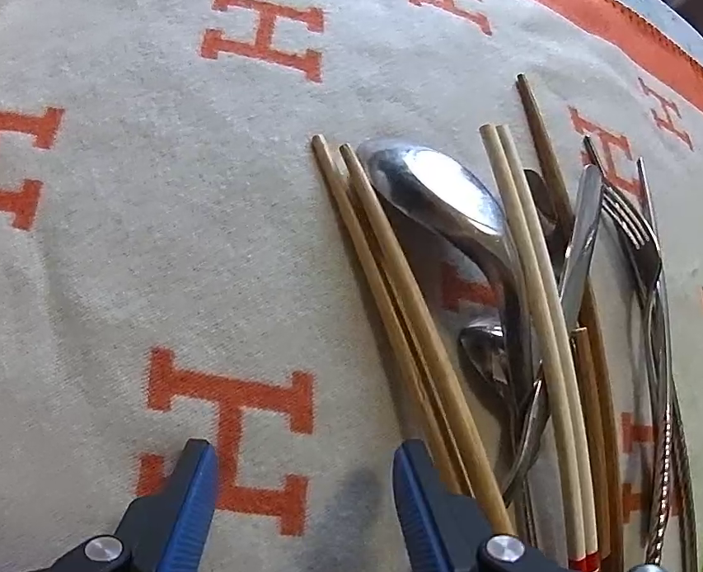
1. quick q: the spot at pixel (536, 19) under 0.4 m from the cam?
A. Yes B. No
A.
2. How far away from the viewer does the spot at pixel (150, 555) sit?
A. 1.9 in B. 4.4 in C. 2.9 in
C.
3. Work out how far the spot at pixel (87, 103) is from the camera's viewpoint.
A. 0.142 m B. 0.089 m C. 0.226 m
A.
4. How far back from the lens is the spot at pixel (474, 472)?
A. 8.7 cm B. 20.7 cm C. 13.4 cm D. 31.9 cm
C.
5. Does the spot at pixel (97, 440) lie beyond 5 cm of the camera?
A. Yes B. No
A.
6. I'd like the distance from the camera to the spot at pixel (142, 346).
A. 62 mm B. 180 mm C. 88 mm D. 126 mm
D.
